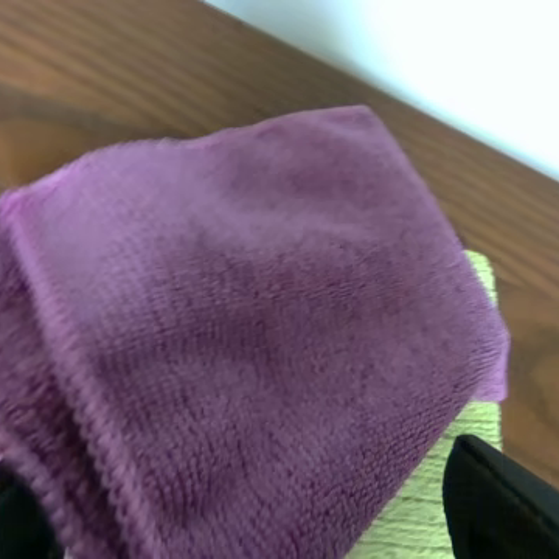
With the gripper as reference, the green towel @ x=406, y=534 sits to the right.
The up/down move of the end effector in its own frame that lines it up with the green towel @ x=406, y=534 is 8.9 cm down.
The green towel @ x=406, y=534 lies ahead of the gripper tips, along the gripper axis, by 5.1 cm.
